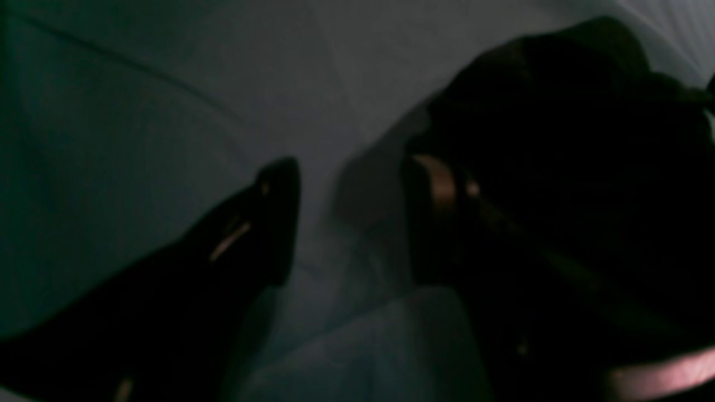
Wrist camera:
<question>Quick sanity check: the surface at <268, 355> more than 200 millimeters out from the camera?</question>
<answer>No.</answer>
<question>Pick the farther one: the surface at <74, 192> or the surface at <656, 65>.</question>
<answer>surface at <656, 65></answer>
<question>Could you estimate how far the surface at <158, 233> is from the camera in mm? Leave out the unit.</question>
<answer>141</answer>
